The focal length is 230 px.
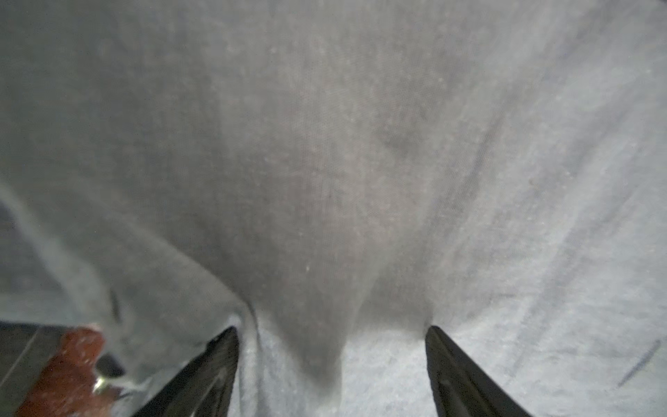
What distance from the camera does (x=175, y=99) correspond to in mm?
69

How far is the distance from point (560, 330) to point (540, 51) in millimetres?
111

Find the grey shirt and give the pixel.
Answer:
(324, 144)

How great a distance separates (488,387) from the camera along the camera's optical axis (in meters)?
0.06

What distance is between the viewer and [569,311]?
0.10 m

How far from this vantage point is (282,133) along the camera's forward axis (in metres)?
0.07

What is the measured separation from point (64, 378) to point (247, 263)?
0.10 m

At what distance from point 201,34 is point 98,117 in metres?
0.04

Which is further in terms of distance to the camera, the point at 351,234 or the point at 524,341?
the point at 524,341

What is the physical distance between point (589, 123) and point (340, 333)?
0.375 feet

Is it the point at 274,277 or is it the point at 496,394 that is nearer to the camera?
the point at 496,394

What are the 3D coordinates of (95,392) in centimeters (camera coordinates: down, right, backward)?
(8.0, -11.0, -10.9)

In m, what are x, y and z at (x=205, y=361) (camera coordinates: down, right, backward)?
(0.046, -0.040, -0.074)

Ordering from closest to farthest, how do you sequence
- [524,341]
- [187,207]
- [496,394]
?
1. [496,394]
2. [187,207]
3. [524,341]

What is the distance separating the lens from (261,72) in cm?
6.8

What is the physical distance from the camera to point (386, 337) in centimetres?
10.7

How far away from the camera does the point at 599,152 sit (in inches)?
3.11

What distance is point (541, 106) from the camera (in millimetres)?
73
